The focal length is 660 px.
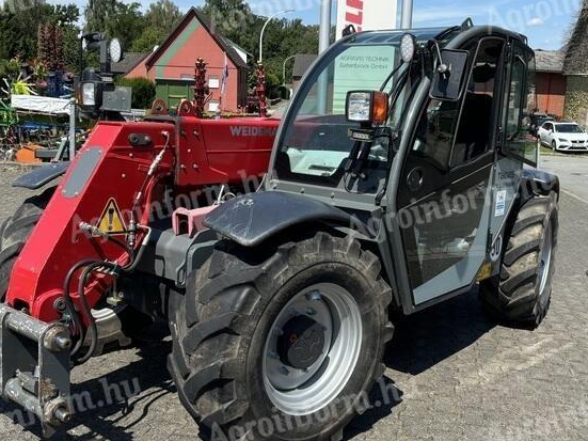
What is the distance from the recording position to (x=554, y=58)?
4669 cm

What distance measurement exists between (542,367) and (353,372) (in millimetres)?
1926

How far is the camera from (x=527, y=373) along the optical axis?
4638 mm

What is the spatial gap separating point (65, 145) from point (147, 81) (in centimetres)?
3775

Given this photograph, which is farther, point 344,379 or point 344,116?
point 344,116

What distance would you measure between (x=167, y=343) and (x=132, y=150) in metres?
1.70

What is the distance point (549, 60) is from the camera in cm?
4600

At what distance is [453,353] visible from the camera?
16.2 feet

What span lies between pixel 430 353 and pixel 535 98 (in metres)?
2.50

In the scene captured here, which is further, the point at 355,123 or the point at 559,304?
the point at 559,304

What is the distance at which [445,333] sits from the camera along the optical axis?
5.36 meters

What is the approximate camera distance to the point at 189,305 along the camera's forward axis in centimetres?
315

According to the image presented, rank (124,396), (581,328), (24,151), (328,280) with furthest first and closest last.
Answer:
(24,151) > (581,328) > (124,396) > (328,280)

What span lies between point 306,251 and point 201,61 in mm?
10732

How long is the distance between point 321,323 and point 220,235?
718 mm

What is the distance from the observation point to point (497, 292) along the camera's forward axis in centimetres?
530

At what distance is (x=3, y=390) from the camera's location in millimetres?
3108

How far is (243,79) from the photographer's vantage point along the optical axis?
47856mm

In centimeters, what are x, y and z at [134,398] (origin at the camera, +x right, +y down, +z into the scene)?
(-95, 106, 403)

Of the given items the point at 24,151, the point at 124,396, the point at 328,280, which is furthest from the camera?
the point at 24,151

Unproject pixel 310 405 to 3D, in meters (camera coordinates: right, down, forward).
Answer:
(0.08, 0.95, 3.44)

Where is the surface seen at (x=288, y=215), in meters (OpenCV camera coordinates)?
(-0.02, -0.03, 3.18)
